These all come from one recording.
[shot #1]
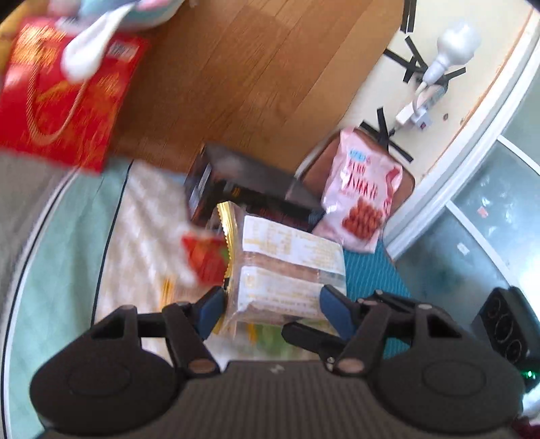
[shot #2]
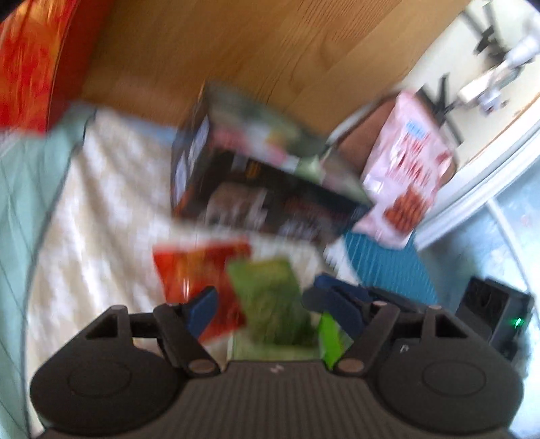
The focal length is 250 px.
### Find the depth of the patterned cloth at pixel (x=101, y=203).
156 mm

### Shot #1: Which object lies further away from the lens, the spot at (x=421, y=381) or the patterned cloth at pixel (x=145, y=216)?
the patterned cloth at pixel (x=145, y=216)

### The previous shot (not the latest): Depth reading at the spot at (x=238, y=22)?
284 mm

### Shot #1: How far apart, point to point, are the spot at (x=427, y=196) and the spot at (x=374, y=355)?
752 mm

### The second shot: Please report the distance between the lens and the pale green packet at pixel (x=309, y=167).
213 mm

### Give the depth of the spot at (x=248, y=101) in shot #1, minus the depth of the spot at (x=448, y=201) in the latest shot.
-163 mm

